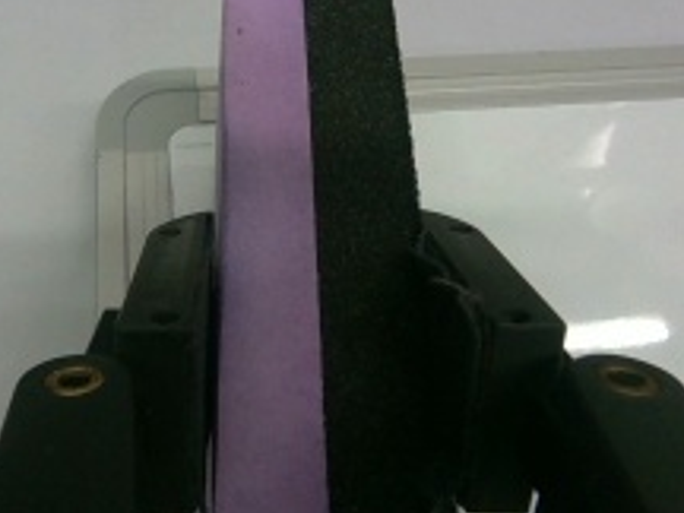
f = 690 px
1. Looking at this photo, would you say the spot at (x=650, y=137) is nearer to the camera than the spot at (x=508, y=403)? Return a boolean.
false
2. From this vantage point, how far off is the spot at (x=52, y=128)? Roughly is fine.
7 inches
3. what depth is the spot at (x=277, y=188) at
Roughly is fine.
3 inches
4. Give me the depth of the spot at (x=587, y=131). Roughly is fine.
7 inches
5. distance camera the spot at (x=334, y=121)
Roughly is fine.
4 inches
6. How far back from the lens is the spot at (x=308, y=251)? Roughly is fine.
3 inches
